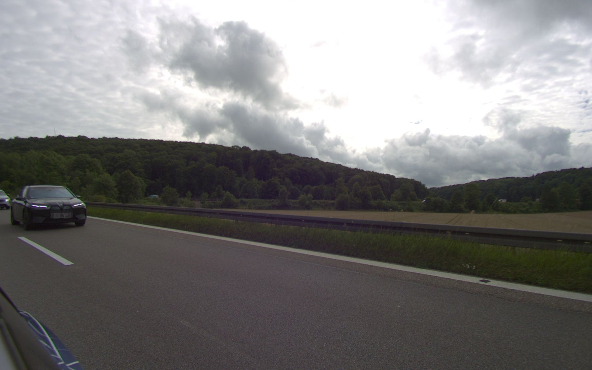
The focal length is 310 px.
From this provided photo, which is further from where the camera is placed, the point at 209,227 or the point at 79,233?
the point at 79,233

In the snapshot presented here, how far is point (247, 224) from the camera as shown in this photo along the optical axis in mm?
10002

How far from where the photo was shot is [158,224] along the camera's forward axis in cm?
1266

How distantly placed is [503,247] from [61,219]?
56.1ft

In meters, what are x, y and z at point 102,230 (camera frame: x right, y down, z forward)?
(-7.14, 1.72, 11.60)

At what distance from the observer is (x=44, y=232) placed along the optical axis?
11.3 m

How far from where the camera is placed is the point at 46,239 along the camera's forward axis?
31.3 feet

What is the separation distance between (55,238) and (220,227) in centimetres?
532

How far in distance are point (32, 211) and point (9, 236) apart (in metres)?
3.80

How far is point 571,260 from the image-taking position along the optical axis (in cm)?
451

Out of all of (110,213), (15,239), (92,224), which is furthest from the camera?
(110,213)

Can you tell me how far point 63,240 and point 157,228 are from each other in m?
3.15

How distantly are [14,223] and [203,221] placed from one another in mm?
9323

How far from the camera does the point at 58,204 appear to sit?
1423cm

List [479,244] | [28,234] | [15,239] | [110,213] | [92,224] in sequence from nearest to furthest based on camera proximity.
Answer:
[479,244] → [15,239] → [28,234] → [92,224] → [110,213]

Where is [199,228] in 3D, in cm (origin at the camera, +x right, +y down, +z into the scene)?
(-322, 152, 1071)

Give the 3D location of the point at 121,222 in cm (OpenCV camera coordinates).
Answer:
(-803, 178, 1452)

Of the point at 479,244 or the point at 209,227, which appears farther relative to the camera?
the point at 209,227

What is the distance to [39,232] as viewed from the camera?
36.7 ft

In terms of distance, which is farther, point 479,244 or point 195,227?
point 195,227

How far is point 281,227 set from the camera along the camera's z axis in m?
8.89

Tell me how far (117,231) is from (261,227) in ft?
19.8

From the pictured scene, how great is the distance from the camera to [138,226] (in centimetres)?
1277
